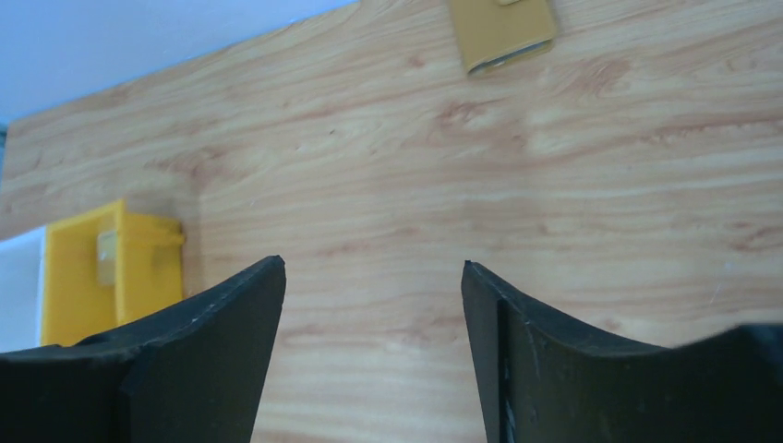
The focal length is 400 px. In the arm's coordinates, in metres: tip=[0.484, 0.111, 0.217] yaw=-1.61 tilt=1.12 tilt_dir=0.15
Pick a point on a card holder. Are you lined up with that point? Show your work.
Card holder: at (503, 32)
Spot straight below the gripper: (470, 286)
Gap right in the picture ≈ 0.043 m
Gap up in the picture ≈ 0.208 m
Picture right, in the arm's axes = (cos(yaw), sin(yaw)) = (cos(-1.61), sin(-1.61)) = (-0.039, -0.999)
Picture up, in the arm's axes = (-sin(yaw), cos(yaw)) = (0.999, -0.039)
Move = gap right · picture right + gap up · picture up = 0.043 · (-0.039, -0.999) + 0.208 · (0.999, -0.039) = (0.206, -0.051) m
Target = tip + move = (0.484, 0.111) + (0.206, -0.051) = (0.690, 0.060) m
Distance to move = √(0.206² + (-0.051)²) = 0.212 m
Lined up (within 0.02 m)? 0.212 ≥ 0.02, so no
